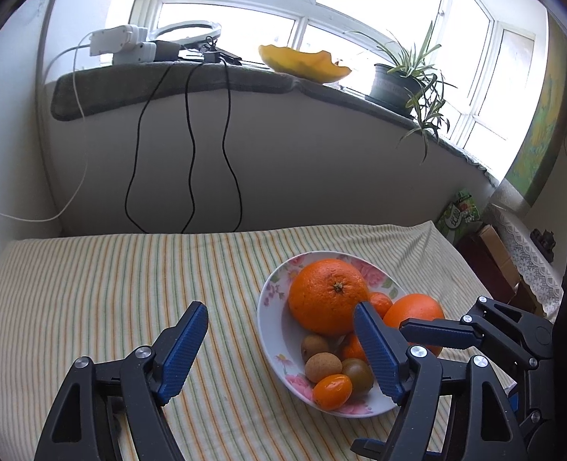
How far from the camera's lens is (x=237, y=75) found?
12.10 inches

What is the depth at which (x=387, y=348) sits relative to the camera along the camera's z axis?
7.5 cm

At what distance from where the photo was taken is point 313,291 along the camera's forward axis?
0.609ft

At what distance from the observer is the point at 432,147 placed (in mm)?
529

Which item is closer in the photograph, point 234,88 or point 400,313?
point 400,313

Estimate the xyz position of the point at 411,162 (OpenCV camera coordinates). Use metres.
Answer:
(0.344, -0.187, 0.544)

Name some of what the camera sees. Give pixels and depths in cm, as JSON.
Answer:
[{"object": "striped cloth", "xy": [95, 294], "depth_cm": 17.2}, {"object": "bowl", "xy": [272, 324], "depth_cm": 18.5}]

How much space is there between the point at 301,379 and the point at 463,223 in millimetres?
857

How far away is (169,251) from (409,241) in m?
0.383

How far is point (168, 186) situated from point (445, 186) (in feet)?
2.703

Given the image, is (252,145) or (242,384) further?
(252,145)

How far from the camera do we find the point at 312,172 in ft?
1.568

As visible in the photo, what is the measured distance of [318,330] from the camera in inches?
7.20

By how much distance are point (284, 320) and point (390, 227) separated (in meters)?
0.293

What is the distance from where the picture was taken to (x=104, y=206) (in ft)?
1.128

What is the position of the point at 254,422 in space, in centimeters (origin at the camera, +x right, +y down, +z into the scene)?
(-2.2, 14.9, 13.6)

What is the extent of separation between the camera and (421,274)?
13.09 inches

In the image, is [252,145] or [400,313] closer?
[400,313]
